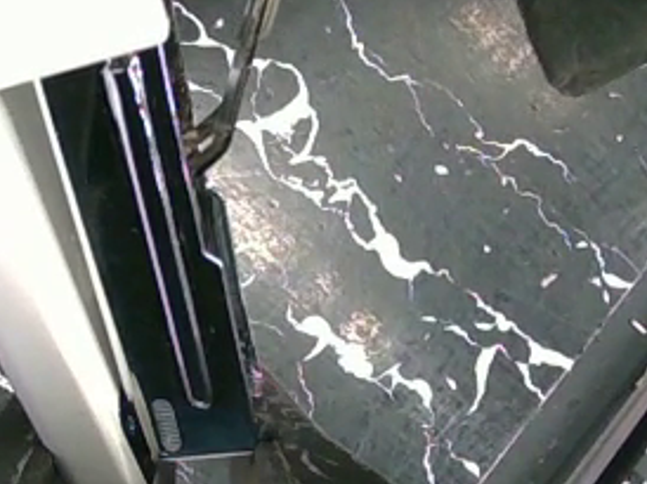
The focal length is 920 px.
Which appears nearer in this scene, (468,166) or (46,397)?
(46,397)

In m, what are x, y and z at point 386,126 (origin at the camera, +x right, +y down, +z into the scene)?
(0.018, -0.035, 0.288)

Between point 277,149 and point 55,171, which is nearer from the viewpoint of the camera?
point 55,171

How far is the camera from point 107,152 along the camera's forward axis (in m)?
0.09

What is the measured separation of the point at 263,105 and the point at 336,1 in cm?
3.9

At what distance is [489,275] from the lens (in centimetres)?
30.7

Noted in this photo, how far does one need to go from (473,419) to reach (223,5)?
15.3cm

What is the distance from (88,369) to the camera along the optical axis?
0.10 m

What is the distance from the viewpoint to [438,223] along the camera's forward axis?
298mm

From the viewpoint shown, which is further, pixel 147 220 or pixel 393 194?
pixel 393 194

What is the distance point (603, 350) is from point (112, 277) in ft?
0.86

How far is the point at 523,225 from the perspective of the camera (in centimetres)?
31.1

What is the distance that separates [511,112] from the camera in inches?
12.08

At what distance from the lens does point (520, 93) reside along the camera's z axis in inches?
12.11

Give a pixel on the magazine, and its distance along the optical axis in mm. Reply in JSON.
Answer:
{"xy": [161, 310], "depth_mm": 103}

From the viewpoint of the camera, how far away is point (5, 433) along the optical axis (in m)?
0.10

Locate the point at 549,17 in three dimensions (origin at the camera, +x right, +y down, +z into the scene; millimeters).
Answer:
(24, -24, 104)

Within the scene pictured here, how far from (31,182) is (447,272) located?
22.7 cm
